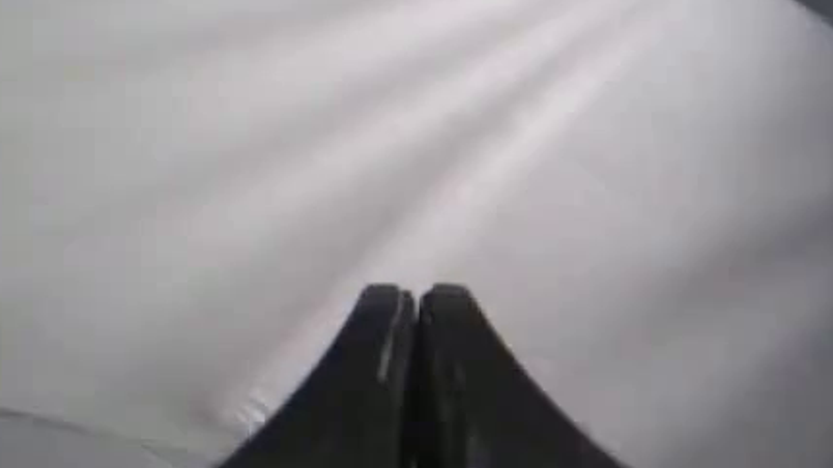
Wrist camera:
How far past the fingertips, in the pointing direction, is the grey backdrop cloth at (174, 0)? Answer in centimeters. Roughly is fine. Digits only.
42
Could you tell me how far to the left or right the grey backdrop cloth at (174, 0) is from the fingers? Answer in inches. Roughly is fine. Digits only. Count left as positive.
+5
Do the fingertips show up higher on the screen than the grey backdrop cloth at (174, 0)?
no
